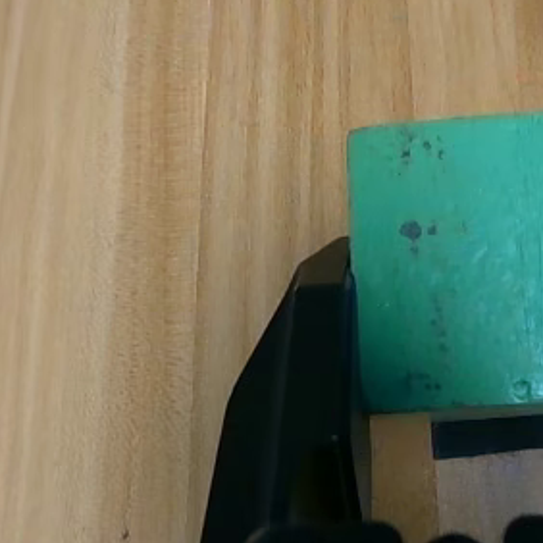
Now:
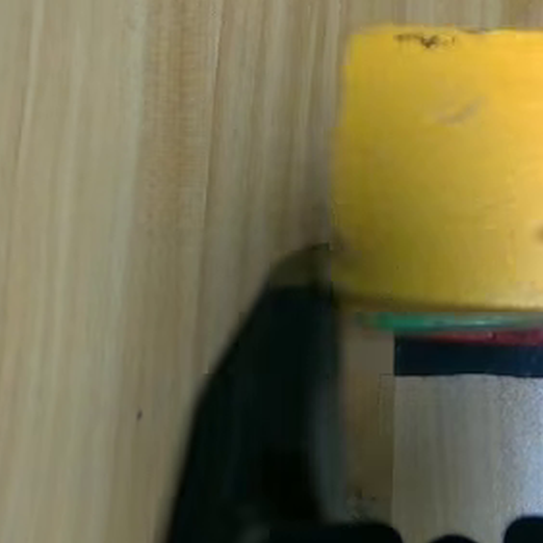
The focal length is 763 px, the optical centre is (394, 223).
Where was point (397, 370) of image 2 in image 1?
[437, 453]
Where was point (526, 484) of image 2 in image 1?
out of view
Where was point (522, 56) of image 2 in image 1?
moved
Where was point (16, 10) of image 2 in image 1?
out of view
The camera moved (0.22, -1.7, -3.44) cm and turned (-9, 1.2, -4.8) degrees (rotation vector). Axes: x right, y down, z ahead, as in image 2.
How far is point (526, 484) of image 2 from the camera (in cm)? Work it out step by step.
Match in image 1: out of view, so can't triangulate
Estimated depth ~ 20.9 cm
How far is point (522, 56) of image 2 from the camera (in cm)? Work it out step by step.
Match in image 1: it moved, so can't triangulate
Estimated depth ~ 10.4 cm
